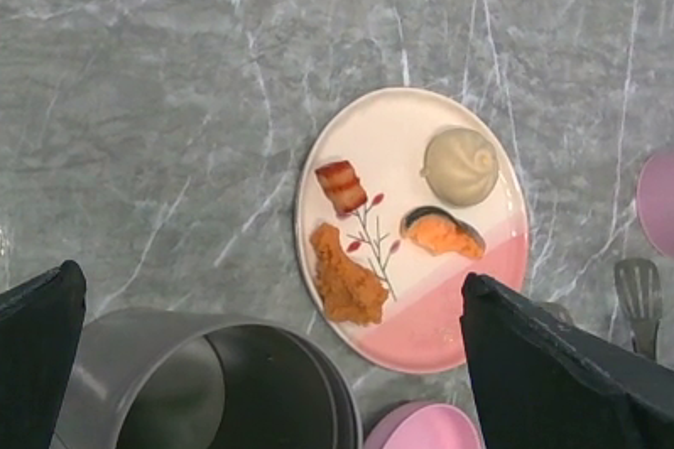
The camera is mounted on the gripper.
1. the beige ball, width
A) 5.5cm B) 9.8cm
A
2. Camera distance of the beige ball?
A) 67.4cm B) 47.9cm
B
